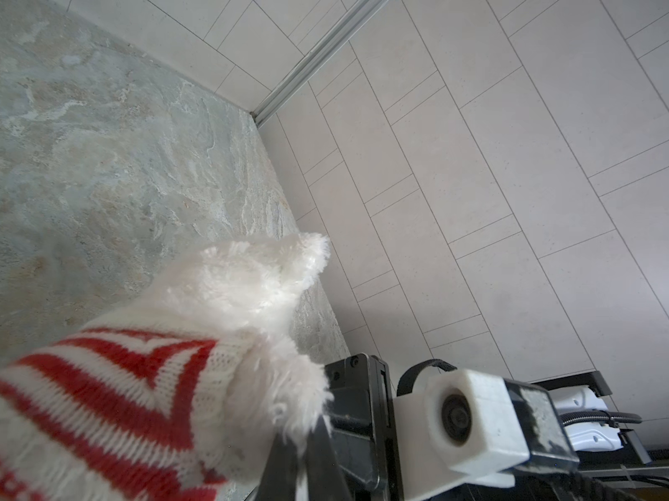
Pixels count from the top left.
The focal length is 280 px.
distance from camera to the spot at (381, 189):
72.7 centimeters.
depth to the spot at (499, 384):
12.8 centimeters.
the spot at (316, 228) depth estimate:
80.2 centimeters.
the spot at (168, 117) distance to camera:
49.7 centimeters.
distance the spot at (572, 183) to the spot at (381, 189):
35.6 centimeters.
